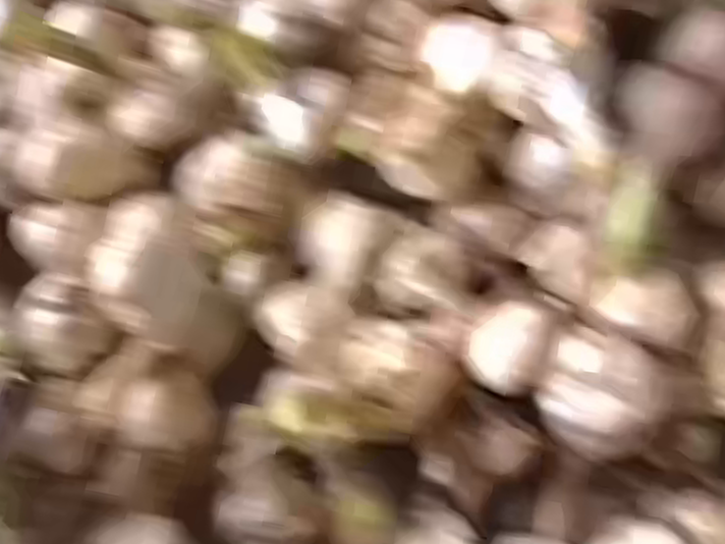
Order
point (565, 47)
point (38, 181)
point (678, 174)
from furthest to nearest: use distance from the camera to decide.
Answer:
point (38, 181)
point (678, 174)
point (565, 47)

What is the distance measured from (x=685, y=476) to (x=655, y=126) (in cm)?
21.3

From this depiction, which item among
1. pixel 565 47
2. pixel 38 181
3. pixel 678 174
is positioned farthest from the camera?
pixel 38 181

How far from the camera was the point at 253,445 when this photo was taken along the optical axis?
1.341 feet

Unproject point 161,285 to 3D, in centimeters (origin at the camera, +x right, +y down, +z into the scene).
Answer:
(-10.2, 0.7, 40.7)

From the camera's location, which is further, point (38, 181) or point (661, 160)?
point (38, 181)

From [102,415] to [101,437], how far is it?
1.1cm

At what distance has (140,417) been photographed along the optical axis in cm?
41.1

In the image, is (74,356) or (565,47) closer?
(565,47)

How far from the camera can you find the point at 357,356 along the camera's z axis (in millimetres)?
414

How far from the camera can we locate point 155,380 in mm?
421

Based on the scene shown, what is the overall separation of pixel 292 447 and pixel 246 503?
0.04 metres

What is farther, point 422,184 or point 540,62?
point 422,184

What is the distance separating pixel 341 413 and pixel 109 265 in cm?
13.6

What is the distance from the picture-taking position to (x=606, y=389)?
1.312 feet

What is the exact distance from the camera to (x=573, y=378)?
40.8 cm

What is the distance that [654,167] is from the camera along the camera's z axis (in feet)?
1.30

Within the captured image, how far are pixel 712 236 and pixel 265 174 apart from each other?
0.784 feet

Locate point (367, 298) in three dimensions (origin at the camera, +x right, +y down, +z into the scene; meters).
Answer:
(0.002, 0.015, 0.446)

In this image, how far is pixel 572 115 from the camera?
367 millimetres

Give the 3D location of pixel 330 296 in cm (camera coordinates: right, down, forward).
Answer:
(-1.8, 1.3, 44.0)

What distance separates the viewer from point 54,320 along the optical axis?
42.2 centimetres

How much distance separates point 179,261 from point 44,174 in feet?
0.34
